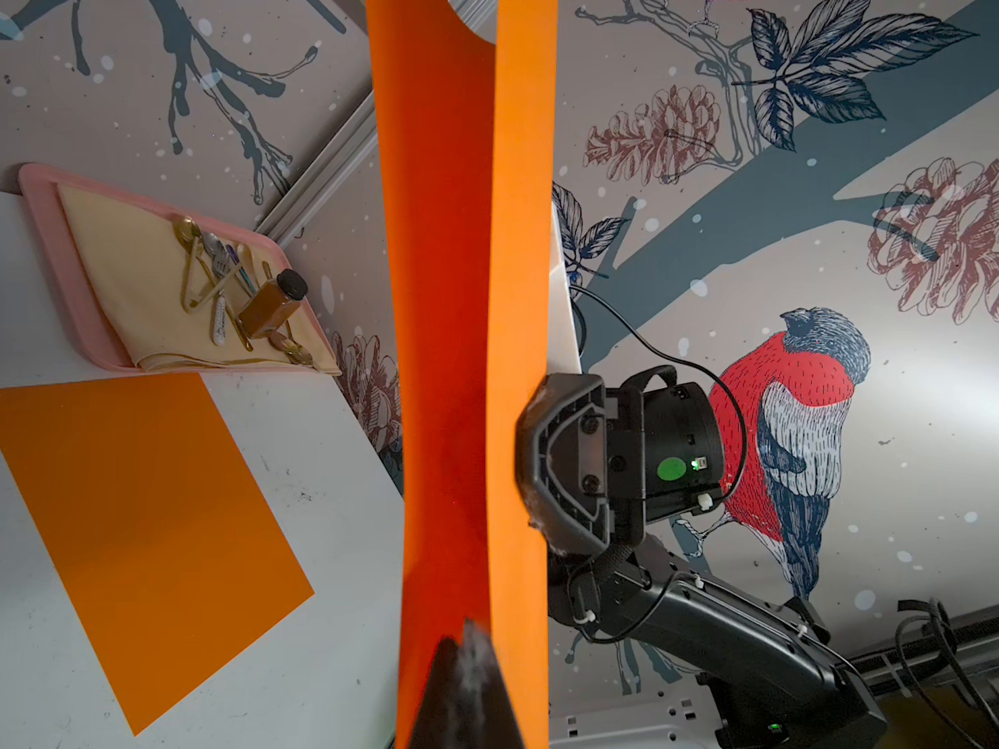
- How far is the orange sheet located at <180, 572> from me, looking through this camera? (Unit: cm) Format: JSON
- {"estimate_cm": 43.3}
- How much do the fingers need to go left or right to get in line with the orange sheet located at <180, 572>? (Unit: cm) Format: JSON Positive means right.
- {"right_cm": -26.5}
